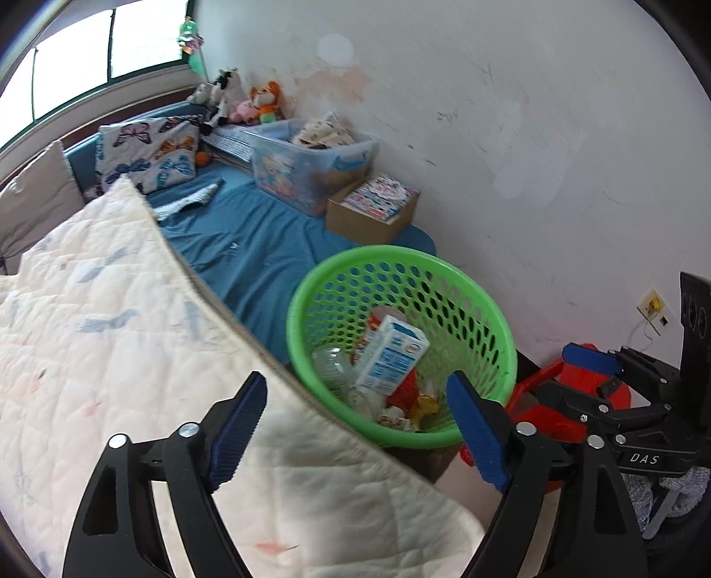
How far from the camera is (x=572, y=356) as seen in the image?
0.174 meters

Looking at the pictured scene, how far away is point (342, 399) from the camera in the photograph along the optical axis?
0.359m

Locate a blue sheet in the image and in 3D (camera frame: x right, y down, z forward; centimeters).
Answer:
[249, 249], at (-30.2, -15.3, 73.9)

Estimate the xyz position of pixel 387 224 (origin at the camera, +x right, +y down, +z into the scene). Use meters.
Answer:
(0.091, -0.215, 0.732)

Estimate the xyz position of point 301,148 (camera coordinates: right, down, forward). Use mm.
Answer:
(-157, -453, 704)

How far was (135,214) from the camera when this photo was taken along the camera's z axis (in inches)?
11.66

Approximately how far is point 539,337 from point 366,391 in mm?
781

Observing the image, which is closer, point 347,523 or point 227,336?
point 347,523

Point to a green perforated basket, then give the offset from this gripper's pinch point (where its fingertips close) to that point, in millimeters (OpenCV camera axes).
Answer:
[382, 251], offset (40, -105, 243)

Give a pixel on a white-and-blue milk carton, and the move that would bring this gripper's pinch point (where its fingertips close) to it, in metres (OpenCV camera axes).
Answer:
(391, 356), offset (0.052, 0.039, 0.241)

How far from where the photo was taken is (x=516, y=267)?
2.546 feet

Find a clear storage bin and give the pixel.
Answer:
(311, 169)

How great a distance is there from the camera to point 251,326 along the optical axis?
59.4 centimetres

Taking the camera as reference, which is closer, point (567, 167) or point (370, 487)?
point (370, 487)

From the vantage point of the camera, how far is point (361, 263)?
371 mm

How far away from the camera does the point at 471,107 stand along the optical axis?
1.945 feet

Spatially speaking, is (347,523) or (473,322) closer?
(347,523)

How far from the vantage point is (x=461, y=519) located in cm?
14.0

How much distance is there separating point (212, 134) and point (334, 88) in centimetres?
74.5

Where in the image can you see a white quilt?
(111, 334)

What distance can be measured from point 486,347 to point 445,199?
2.130ft

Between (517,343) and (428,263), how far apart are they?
76.6 cm
